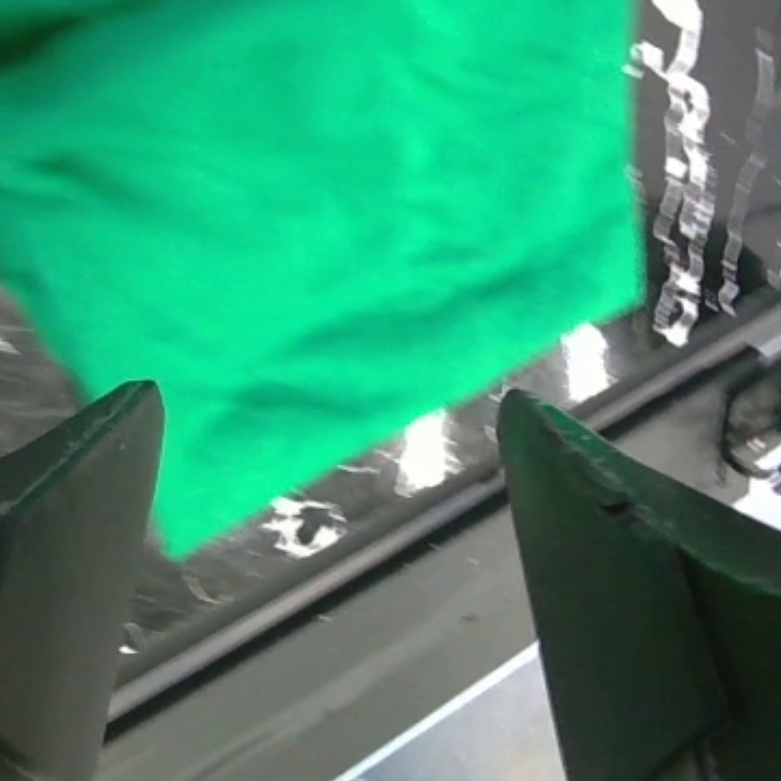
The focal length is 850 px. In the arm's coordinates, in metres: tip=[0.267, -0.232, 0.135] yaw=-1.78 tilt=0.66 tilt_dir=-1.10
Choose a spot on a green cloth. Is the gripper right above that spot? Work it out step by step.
Green cloth: pixel (262, 83)
Where the gripper would land: (142, 225)
Offset right in the picture ~ 0.032 m
Offset up in the picture ~ 0.036 m
Picture right, in the arm's axes = (cos(yaw), sin(yaw)) = (cos(-1.78), sin(-1.78)) = (-0.208, -0.978)
Picture up, in the arm's axes = (-sin(yaw), cos(yaw)) = (0.978, -0.208)
Move = offset right * picture right + offset up * picture up = 0.032 * (-0.208, -0.978) + 0.036 * (0.978, -0.208) = (0.029, -0.039) m
Goal = tip + move = (0.267, -0.232) + (0.029, -0.039) = (0.296, -0.271) m
Length of the move = sqrt(0.029**2 + (-0.039)**2) = 0.049 m
Lined up (within 0.02 m)? 0.049 >= 0.02, so no
